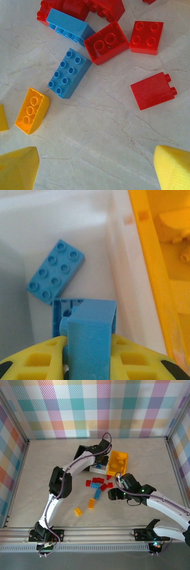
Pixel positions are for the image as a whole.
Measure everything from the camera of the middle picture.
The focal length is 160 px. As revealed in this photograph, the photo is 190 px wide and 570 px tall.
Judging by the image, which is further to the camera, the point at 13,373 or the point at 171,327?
the point at 171,327

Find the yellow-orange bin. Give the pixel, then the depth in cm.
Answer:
[146,261], 9.9 cm

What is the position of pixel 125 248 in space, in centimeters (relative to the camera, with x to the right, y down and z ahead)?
(2.0, -2.4, 10.4)

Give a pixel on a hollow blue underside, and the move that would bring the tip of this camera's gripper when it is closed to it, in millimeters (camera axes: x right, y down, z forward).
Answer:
(59,313), offset (-29, -8, 57)

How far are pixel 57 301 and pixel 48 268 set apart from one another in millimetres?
35

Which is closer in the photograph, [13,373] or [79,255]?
[13,373]

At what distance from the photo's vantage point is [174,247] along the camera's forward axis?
17.5 cm

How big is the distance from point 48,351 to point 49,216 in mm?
102

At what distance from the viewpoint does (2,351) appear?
107 millimetres

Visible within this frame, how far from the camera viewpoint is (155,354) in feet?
0.227

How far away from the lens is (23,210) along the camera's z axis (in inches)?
4.27

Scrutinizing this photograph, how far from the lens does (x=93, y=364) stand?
0.068 metres

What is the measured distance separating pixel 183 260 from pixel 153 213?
0.060 m

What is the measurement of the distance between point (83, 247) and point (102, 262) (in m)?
0.028

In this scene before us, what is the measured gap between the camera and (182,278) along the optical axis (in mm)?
172

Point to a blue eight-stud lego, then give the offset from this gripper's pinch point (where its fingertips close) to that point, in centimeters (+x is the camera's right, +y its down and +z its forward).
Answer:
(55, 274), offset (-3.5, -4.7, 6.4)

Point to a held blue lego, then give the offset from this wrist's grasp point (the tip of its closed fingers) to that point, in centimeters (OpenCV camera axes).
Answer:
(90, 344), offset (0.3, -1.0, -2.6)

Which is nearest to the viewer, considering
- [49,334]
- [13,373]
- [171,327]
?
[13,373]

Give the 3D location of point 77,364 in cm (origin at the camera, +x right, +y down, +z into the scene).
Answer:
(-0.8, 3.6, 6.9)

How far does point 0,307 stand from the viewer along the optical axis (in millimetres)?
117

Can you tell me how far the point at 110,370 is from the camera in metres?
0.066
